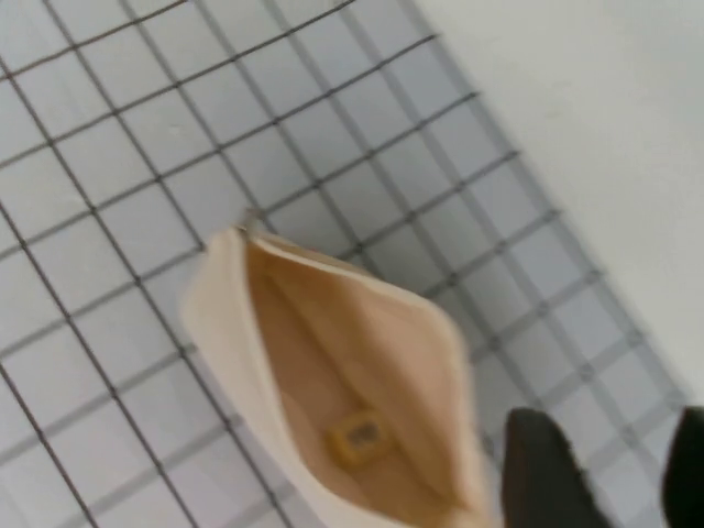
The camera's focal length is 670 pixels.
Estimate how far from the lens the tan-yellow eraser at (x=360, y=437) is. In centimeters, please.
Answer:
36.9 centimeters
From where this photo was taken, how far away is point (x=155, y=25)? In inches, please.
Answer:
17.3 inches
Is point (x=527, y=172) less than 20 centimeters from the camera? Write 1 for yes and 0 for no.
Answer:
0
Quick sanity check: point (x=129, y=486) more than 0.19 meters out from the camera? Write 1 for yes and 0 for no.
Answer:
1
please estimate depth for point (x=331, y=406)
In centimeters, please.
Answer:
38.5 centimeters
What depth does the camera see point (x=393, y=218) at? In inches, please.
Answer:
17.4 inches
